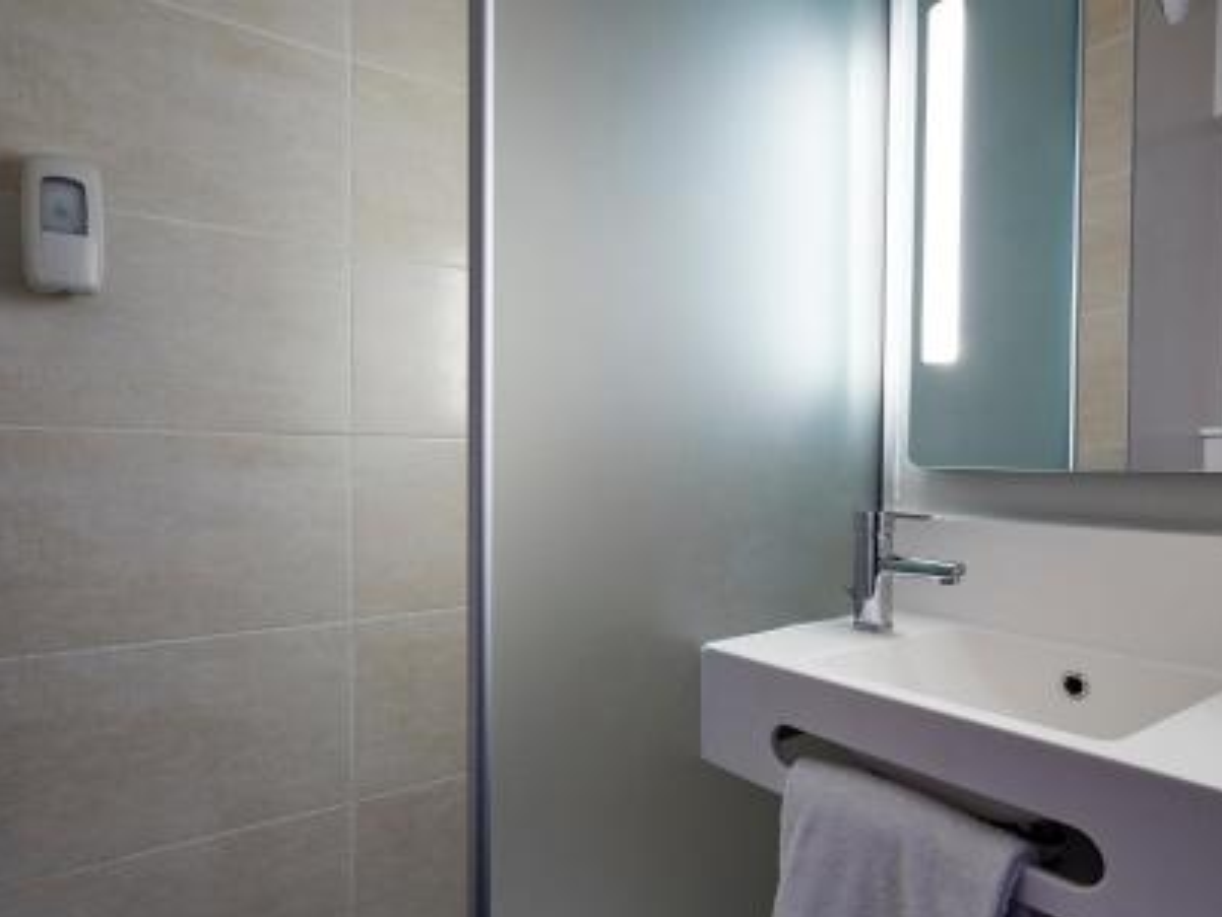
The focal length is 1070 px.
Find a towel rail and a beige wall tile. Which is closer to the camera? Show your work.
Towel rail: at (998, 814), depth ≈ 97.1 cm
Beige wall tile: at (135, 537), depth ≈ 141.4 cm
Comparison: 97.1 < 141.4
Closer to the camera: towel rail
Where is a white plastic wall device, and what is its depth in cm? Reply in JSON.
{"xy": [62, 223], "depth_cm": 129.4}
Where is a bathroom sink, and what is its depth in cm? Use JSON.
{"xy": [1028, 680], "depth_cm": 121.7}
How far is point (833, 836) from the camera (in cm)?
102.6
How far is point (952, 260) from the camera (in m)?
1.336
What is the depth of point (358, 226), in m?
1.582
